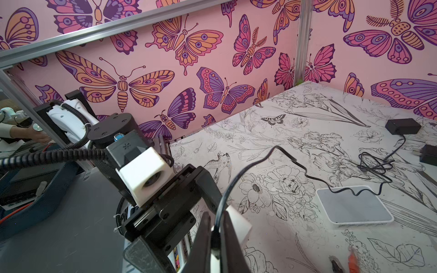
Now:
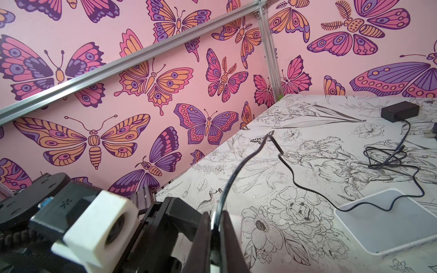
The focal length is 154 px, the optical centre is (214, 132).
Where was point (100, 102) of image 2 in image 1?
[132, 50]
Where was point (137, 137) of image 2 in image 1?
[160, 91]
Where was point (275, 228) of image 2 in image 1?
[267, 192]
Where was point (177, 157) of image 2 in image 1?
[191, 117]
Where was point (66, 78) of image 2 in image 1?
[104, 18]
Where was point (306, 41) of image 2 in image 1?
[345, 30]
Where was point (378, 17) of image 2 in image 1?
[425, 27]
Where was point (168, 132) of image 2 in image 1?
[188, 93]
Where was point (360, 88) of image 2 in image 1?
[378, 94]
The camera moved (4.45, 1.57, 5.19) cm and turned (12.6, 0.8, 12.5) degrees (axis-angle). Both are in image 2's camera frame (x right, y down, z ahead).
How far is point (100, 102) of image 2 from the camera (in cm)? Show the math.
Match in image 1: (132, 50)
Lens distortion: small, but non-square pixels can throw off triangulation
Estimated depth ≈ 47.6 cm
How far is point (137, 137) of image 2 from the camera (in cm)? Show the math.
Match in image 1: (160, 91)
Lens distortion: small
Corrected for the turn = (160, 91) rotated by (-12.6, -0.8, -12.5) degrees = (155, 138)
Shift in x = 155 - 137 = 18 px
Pixels from centre = 155 - 214 = -59 px
Depth = (focal length · move right - pixels from centre · move ahead) / shift = (154 · 4.45 - (-59) · 5.19) / 18 = (685.3 - (-306.21)) / 18 = 991.51 / 18 = 55.1 cm
